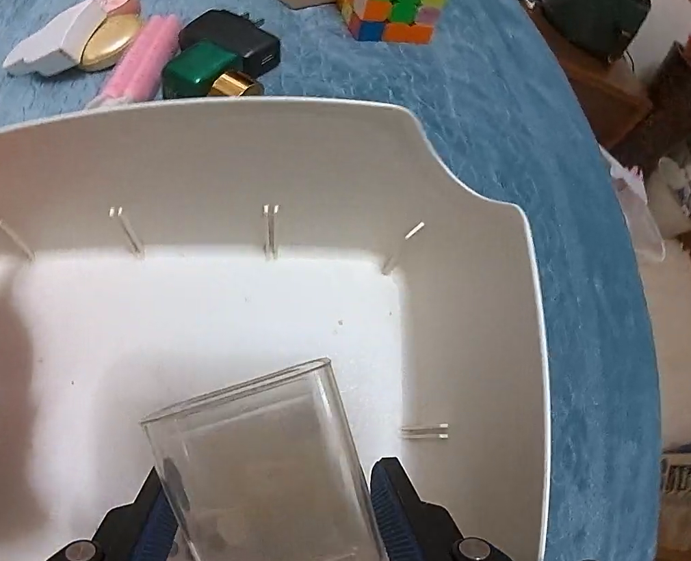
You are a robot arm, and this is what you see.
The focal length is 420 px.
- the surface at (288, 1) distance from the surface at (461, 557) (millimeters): 322
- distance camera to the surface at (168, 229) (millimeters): 157
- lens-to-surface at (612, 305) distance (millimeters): 207
